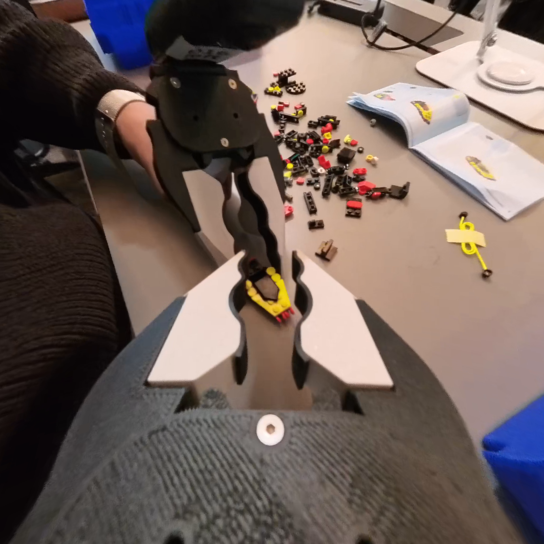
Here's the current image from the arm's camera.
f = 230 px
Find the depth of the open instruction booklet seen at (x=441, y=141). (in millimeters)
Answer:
285mm
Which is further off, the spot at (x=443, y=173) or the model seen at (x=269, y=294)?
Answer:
the spot at (x=443, y=173)
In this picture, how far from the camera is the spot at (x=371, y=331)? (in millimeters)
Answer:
79mm
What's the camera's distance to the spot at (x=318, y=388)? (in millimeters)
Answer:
72mm
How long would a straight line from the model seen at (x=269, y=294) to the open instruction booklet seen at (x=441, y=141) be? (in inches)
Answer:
11.7in
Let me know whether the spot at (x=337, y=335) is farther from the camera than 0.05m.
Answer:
yep
